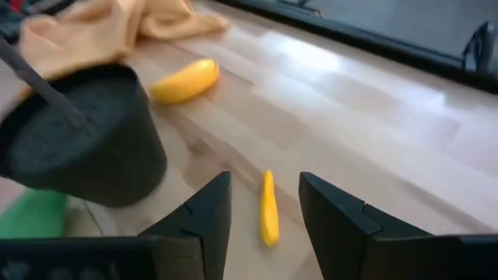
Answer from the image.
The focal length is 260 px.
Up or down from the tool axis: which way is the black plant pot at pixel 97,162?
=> down
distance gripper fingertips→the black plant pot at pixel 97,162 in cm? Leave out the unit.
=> 14.0
